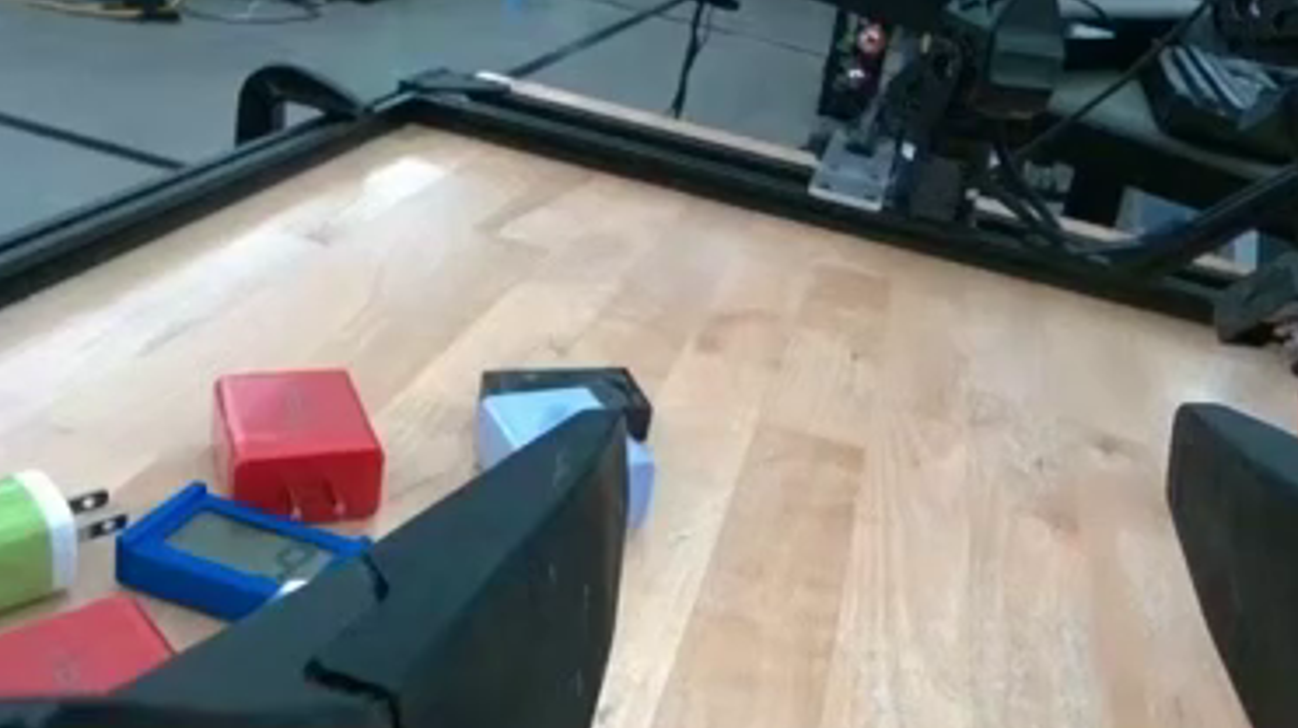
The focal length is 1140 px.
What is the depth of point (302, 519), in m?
0.365
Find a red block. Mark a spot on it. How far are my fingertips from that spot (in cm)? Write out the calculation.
Where the fingertips would meet: pixel (894, 445), depth ≈ 11.0 cm
Red block: pixel (295, 439), depth ≈ 36.6 cm
Ahead = object depth − fingertip depth = 36.6 − 11.0 = 25.6 cm
Right of the fingertips ≈ -17.0 cm
Down from the fingertips ≈ 4.3 cm
Distance = √(ahead² + right² + down²) = √(25.6² + (-17.0)² + 4.3²) = 31.0 cm
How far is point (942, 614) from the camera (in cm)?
39.7
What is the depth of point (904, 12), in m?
1.104
